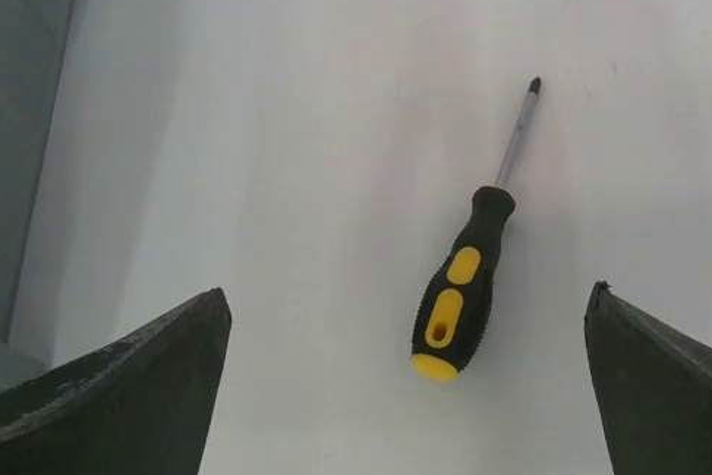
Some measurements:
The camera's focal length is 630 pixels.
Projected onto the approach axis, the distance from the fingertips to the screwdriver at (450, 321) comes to 3.7 cm.
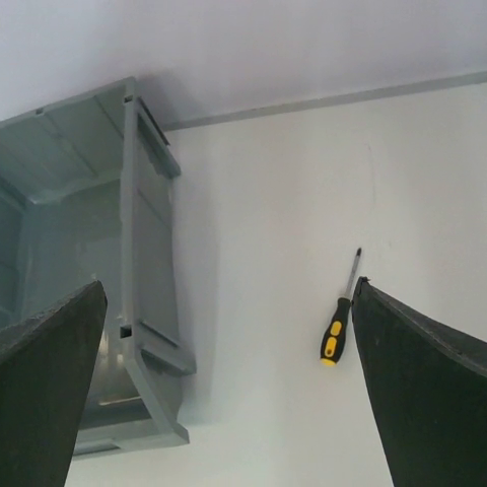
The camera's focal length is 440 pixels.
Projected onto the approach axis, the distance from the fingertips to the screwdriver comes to 15.7 cm.
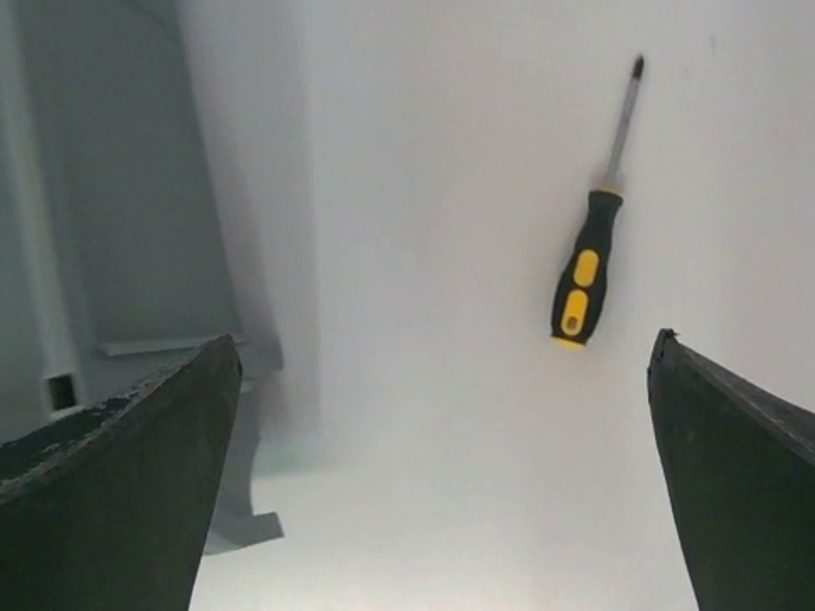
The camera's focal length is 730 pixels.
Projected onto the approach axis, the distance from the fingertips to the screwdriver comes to 13.8 cm.
